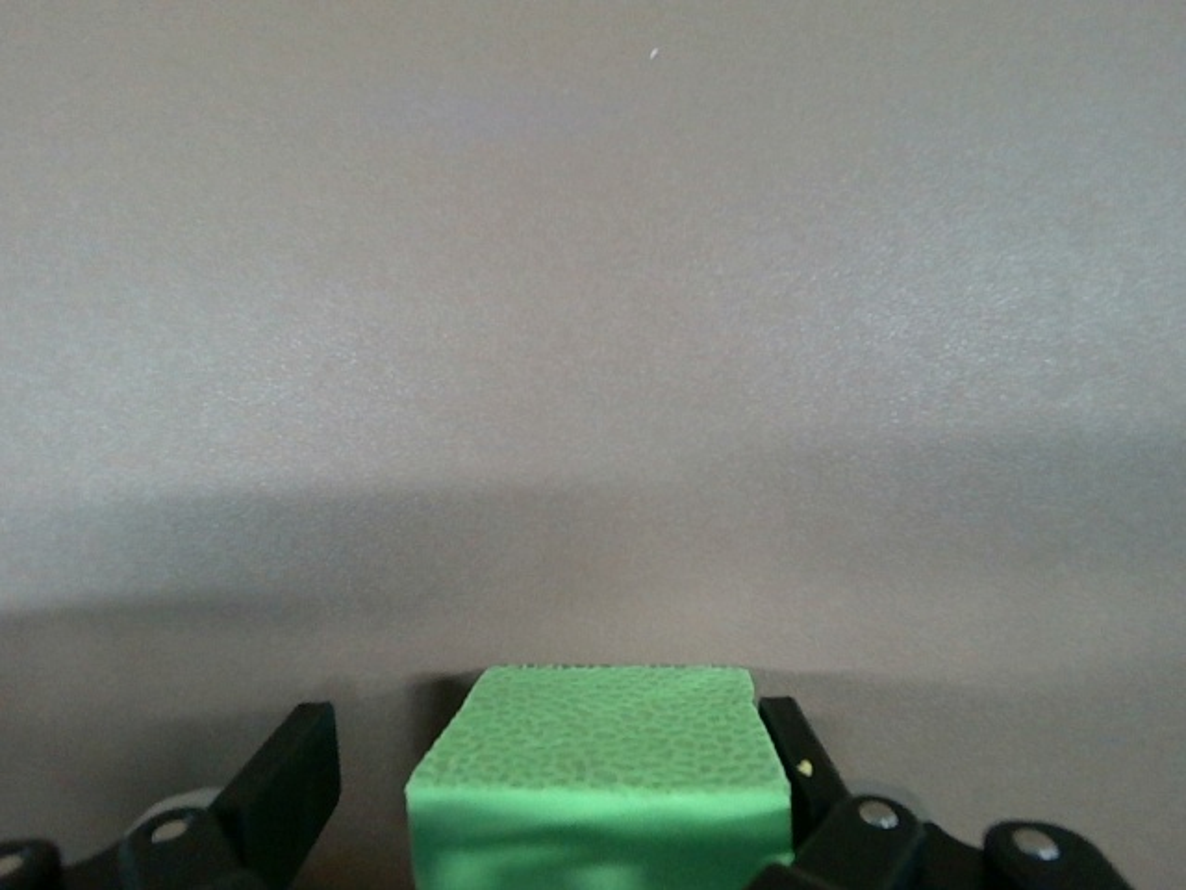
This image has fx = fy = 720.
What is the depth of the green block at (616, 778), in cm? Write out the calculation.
True size ~ 6.0 cm
Opposite edges: (412, 778), (786, 778)
Apparent size = 786 - 412 = 374 px
Depth = focal length * true size / apparent size = 720 * 6.0 / 374 = 11.6 cm
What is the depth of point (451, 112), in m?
0.167
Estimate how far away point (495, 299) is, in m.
0.167
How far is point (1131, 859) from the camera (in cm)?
15.7
